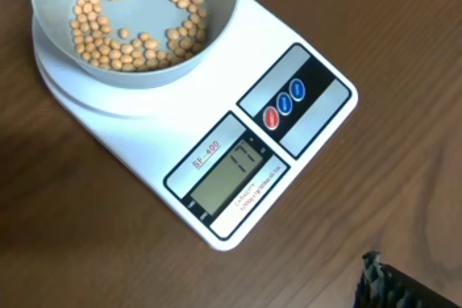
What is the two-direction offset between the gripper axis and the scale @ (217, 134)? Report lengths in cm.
2.6 cm right / 5.1 cm down

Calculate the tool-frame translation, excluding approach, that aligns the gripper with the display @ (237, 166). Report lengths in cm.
3.9 cm right / 6.8 cm down

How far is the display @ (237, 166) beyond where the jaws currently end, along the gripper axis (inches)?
6.8 in

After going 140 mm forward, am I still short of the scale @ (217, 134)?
Yes

